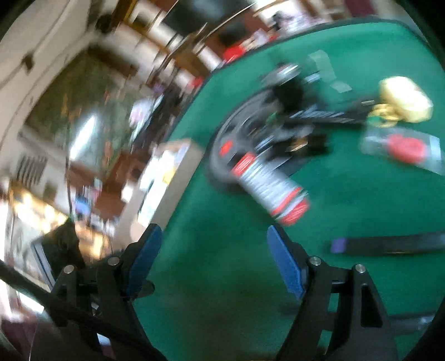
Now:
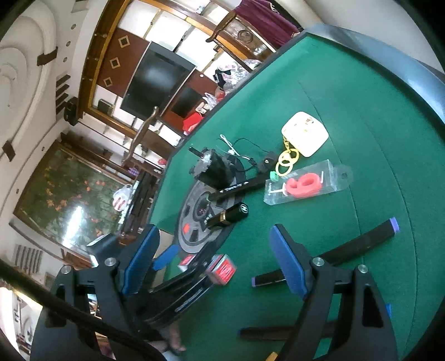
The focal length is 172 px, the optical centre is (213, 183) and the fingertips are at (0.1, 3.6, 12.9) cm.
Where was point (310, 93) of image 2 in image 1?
[402, 67]
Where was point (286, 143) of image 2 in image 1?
[385, 97]
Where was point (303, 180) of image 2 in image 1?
[408, 142]
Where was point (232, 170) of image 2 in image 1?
[312, 96]
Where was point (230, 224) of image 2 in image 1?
[304, 154]
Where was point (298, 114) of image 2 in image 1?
[399, 77]
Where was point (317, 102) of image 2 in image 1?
[413, 76]
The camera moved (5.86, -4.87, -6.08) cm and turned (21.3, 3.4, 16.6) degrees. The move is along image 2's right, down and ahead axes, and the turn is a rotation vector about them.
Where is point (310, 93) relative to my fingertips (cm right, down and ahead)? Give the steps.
Same point in image 1: (402, 67)
Lens distortion: too large to triangulate
Depth ≈ 20.8 cm
Right of the camera ≈ 14.9 cm
Down from the camera ≈ -13.9 cm
Offset = (right, down, depth) − fingertips = (14.9, -13.9, 20.8) − (0.1, 3.6, 12.9) = (14.8, -17.5, 7.9) cm
Would closing now pinch that exact spot? no
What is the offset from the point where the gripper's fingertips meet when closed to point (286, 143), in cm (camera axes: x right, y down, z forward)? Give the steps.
Same point in image 1: (385, 97)
Lens distortion: too large to triangulate
Depth ≈ 19.9 cm
Right of the camera ≈ 9.1 cm
Down from the camera ≈ -4.9 cm
Offset = (right, down, depth) − fingertips = (9.1, -4.9, 19.9) − (0.1, 3.6, 12.9) = (9.0, -8.5, 7.0) cm
Would closing now pinch that exact spot? no
